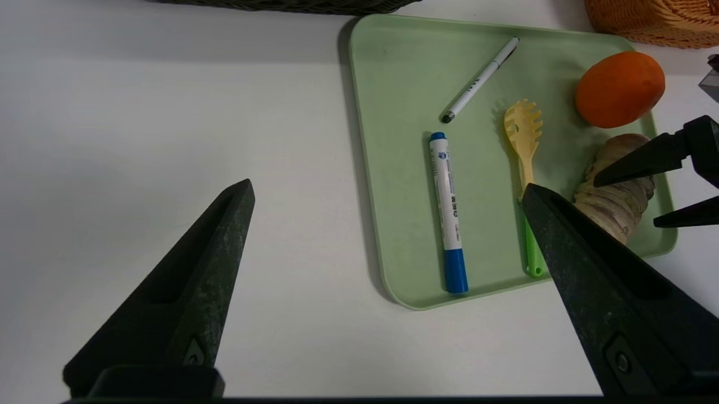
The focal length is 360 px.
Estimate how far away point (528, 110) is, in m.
0.369
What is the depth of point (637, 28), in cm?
40.9
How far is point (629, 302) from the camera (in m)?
0.075
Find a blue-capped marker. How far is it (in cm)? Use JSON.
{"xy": [455, 274], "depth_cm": 31.4}
